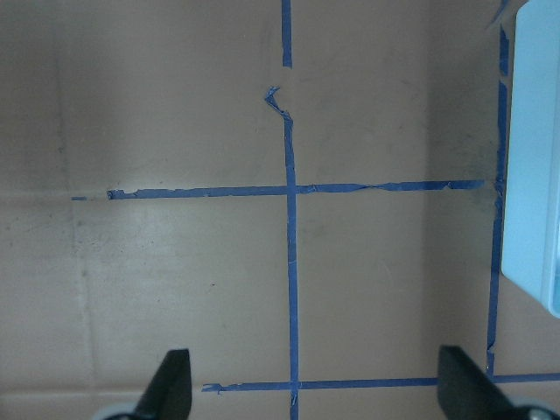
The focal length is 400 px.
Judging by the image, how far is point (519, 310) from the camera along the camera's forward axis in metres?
0.485

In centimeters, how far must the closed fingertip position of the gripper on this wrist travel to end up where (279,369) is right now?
36.3

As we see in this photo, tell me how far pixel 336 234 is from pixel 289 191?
2.93 inches

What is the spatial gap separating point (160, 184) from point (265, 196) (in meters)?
0.120

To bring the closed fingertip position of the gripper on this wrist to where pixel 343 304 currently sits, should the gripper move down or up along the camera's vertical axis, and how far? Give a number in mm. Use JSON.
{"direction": "down", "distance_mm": 57}

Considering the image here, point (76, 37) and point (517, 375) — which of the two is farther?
point (517, 375)

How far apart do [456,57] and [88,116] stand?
41.1 centimetres

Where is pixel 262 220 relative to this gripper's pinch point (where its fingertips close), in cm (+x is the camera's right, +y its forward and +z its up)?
(-3.8, 30.8, 4.5)

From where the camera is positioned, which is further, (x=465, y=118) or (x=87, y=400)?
(x=87, y=400)

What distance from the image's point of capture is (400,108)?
1.475ft

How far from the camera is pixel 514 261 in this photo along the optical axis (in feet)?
1.481

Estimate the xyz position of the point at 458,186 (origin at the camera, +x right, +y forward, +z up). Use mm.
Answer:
(198, 463, 23)

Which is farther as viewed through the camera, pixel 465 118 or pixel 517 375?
pixel 517 375

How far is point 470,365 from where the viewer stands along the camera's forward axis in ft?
0.418

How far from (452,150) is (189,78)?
305mm

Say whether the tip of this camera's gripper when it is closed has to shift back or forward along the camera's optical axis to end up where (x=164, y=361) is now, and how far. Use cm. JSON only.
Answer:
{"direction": "back", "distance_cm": 2.5}

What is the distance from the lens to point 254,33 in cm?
43.8

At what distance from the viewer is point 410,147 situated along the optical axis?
1.496 ft

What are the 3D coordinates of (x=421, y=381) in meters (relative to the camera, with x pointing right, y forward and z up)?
(0.167, 0.497, -0.215)

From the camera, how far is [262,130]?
453 mm

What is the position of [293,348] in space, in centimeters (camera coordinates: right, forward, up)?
(1.0, 49.1, -17.2)

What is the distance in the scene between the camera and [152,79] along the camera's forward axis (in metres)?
0.445

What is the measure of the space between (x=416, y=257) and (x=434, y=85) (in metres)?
0.196

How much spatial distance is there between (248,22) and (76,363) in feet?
1.478

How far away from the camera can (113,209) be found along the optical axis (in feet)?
1.529
